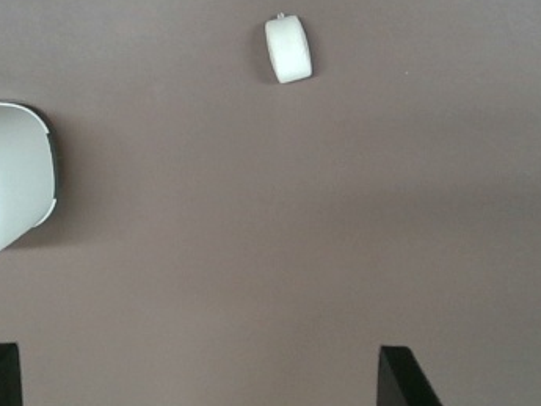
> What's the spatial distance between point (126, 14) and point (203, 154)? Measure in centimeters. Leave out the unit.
16.2
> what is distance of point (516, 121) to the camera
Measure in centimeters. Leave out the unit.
62.8
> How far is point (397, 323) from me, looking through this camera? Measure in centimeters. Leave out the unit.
68.1
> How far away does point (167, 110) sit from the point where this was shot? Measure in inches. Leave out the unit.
24.4
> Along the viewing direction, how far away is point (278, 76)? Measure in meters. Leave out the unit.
0.585
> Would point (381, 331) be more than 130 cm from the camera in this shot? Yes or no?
no
